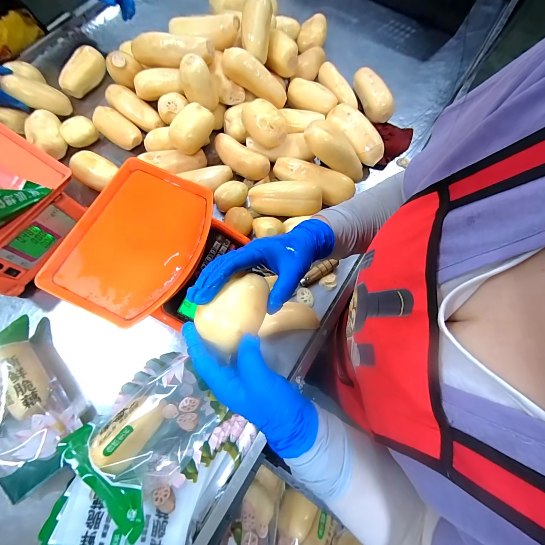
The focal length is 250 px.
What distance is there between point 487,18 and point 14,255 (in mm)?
1503

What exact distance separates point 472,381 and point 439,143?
26.1 cm

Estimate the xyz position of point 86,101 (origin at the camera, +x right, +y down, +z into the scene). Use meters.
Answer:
(-0.523, -0.481, 0.703)

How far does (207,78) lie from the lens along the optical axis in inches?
22.37

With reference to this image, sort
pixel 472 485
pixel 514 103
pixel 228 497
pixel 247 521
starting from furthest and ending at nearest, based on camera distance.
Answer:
pixel 247 521, pixel 228 497, pixel 514 103, pixel 472 485

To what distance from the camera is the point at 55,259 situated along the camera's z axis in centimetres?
42.2

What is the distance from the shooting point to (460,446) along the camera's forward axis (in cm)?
16.2

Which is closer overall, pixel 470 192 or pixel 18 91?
pixel 470 192

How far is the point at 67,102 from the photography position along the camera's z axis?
0.66 metres

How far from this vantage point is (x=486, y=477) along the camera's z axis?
0.15m

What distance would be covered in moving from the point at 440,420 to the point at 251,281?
19.7 centimetres

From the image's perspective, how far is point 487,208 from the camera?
187mm

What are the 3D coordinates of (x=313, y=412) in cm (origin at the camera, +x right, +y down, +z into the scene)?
(4.3, 14.6, 25.6)

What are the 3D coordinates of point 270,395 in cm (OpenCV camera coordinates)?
(-0.1, 11.1, 22.2)

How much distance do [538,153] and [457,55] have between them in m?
0.96

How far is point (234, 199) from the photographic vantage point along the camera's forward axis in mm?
555

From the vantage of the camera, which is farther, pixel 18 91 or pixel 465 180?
pixel 18 91

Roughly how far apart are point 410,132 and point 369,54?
36.0cm

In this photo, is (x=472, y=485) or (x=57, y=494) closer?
(x=472, y=485)

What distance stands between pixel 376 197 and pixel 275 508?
2.101ft

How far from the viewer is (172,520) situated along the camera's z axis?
40.0cm

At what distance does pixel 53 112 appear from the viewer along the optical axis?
0.65m

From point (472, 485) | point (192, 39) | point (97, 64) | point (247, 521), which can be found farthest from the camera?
point (97, 64)
